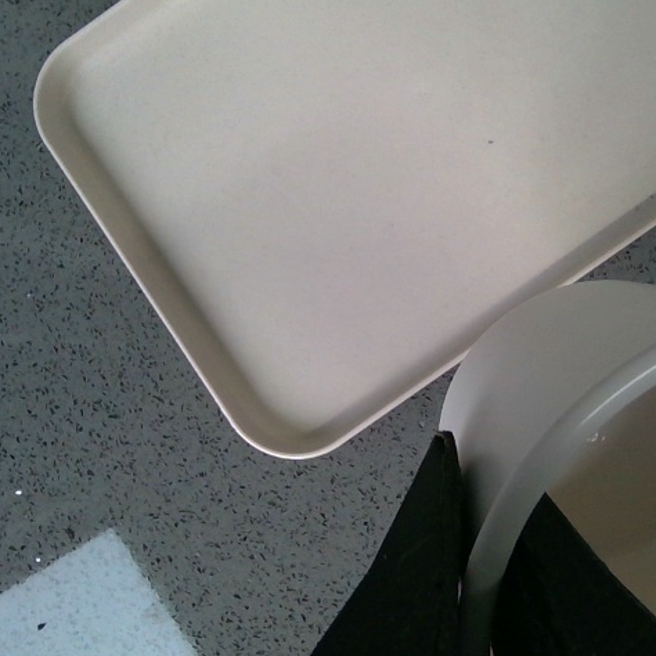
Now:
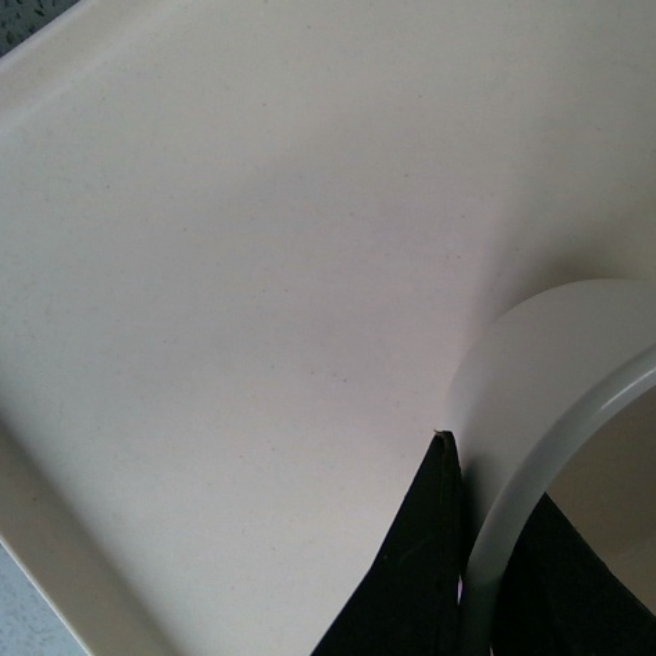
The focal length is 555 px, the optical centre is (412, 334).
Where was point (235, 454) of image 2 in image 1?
[279, 225]
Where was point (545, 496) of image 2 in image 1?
on the gripper
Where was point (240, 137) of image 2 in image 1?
[287, 35]
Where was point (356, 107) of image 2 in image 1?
[357, 15]
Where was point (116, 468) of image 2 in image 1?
[203, 236]
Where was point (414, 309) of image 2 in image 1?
[393, 130]
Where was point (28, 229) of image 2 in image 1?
[158, 92]
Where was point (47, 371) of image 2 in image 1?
[164, 176]
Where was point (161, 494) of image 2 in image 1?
[231, 252]
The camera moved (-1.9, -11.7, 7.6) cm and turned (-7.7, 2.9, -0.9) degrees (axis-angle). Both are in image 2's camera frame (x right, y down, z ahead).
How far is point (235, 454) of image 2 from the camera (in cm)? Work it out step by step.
In image 1: (279, 225)
Lens distortion: small
Corrected for the turn = (279, 225) rotated by (7.7, -2.9, 0.9) degrees = (246, 140)
Parallax in y = 140 - 454 = -314 px
Pixels from centre = 140 - 334 = -194 px
Depth = (focal length * move down - pixels from centre * move ahead) / parallax = (555 * (-11.7) - (-194) * 7.6) / (-314) = (-6493.5 - (-1474.4)) / (-314) = -5019.1 / (-314) = 16.0 cm
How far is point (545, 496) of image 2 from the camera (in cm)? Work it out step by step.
In image 1: it moves with the camera, so can't triangulate
Depth by eye: about 7.8 cm
